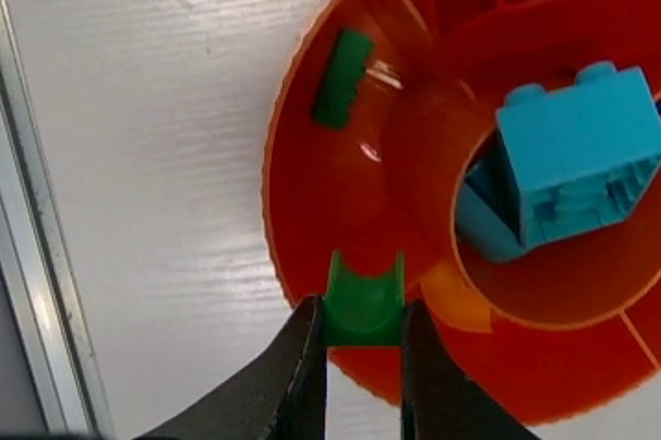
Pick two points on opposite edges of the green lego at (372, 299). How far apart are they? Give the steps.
Real span ≈ 1.6 cm
Opposite edges: (324, 299), (403, 299)
Span in the image = 403 − 324 = 79 px
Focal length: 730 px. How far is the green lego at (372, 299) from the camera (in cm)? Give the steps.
Distance from the camera = focal length × real span / span in the image = 730 × 1.6 / 79 = 14.8 cm
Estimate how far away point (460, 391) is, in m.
0.095
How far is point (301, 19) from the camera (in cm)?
26.8
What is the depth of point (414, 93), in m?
0.234
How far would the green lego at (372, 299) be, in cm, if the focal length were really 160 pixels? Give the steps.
Distance from the camera = focal length × real span / span in the image = 160 × 1.6 / 79 = 3.2 cm
